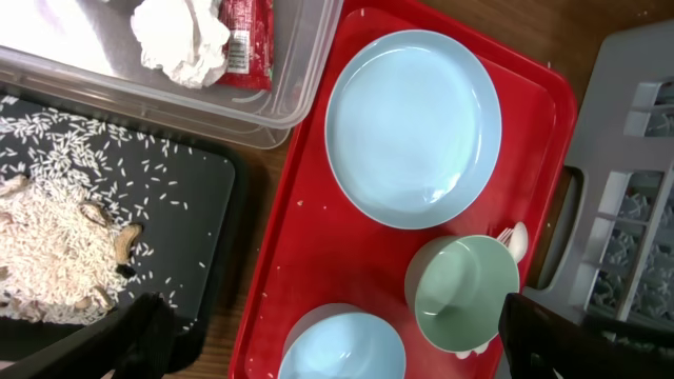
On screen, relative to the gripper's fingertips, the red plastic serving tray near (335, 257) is higher.
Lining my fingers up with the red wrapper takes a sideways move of 0.072m to the left.
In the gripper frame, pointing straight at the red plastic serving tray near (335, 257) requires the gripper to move down.
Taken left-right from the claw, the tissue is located 0.116m to the left.
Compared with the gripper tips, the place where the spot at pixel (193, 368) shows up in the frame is lower.
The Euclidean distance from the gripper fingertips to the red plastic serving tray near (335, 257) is 0.242m.
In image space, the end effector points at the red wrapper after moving up.
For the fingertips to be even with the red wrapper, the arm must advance 0.232m.
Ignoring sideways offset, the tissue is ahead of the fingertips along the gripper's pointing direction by 0.207m.
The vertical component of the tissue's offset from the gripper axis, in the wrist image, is 0.067m up.
